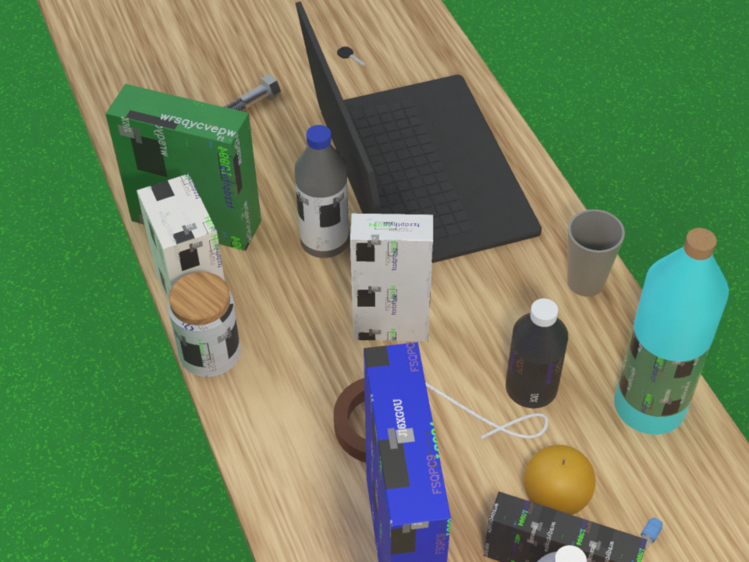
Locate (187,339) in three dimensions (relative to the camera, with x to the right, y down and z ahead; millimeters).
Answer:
(-222, 70, 1489)

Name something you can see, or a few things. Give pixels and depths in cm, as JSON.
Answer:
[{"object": "laptop", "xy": [424, 158], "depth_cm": 176.1}]

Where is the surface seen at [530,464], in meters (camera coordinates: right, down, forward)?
(0.175, 0.206, 1.413)

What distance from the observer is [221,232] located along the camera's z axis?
1.661 meters

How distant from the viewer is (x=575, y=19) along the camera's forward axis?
3296 millimetres

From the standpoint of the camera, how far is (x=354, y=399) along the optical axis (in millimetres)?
1508

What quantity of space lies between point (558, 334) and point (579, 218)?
0.208 metres

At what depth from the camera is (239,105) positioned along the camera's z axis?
1.816m

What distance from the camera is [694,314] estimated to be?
1.313 metres

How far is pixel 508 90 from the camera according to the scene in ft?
10.285

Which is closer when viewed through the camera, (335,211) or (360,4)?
(335,211)

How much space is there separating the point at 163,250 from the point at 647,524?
2.089 feet

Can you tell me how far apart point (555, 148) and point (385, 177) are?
134.9 centimetres

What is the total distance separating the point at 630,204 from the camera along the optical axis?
9.510 feet

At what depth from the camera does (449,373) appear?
61.19 inches

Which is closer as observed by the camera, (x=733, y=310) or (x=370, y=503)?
(x=370, y=503)

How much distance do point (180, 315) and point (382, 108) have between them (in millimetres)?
521

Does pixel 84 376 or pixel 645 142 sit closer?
pixel 84 376
